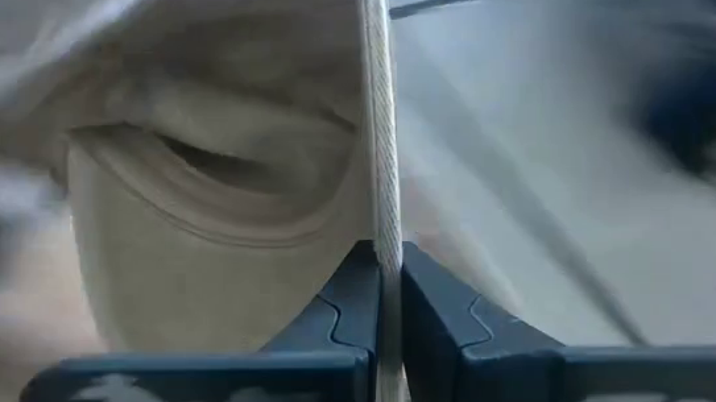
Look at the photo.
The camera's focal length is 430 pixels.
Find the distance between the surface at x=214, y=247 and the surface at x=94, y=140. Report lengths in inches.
2.9
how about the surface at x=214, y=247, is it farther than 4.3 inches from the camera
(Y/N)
Y
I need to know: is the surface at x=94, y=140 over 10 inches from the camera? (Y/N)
N
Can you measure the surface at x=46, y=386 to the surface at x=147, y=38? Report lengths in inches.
6.1
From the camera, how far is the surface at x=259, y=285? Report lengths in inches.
6.5
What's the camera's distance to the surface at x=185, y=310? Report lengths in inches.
6.9
